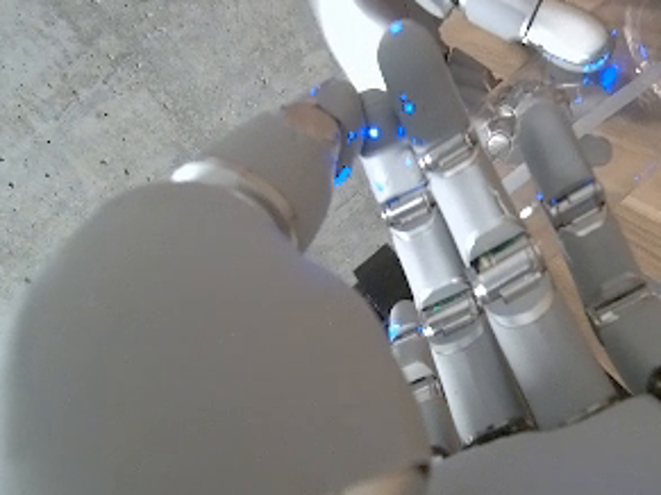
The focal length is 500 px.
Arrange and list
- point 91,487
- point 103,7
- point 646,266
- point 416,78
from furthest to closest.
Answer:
1. point 103,7
2. point 646,266
3. point 416,78
4. point 91,487

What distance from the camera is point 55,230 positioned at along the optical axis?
78.9 centimetres

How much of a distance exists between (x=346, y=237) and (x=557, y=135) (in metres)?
0.794

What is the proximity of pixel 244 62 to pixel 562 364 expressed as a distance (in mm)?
737

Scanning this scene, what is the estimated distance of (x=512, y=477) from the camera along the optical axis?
0.192ft

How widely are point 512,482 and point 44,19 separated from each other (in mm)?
776

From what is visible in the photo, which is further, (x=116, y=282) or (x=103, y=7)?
(x=103, y=7)

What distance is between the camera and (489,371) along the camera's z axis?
0.347 ft

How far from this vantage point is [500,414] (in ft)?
0.330

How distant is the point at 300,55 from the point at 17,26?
0.328 metres

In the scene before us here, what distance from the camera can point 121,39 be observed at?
725mm

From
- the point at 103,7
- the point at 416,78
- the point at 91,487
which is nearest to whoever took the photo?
the point at 91,487

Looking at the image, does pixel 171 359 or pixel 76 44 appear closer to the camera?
pixel 171 359

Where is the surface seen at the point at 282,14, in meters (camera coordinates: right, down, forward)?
(-0.055, -0.287, 0.756)

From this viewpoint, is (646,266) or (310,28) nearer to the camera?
(646,266)

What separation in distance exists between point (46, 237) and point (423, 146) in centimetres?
78.4

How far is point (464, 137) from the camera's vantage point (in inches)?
4.47

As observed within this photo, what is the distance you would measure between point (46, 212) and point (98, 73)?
0.189m

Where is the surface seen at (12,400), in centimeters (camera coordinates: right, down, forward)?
(-2.8, 1.3, 5.1)

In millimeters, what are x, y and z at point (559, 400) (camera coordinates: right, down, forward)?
(45, 27, 89)

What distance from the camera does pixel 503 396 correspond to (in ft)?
0.336

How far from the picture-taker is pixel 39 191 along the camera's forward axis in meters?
0.766

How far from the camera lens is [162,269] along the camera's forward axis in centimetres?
6.1
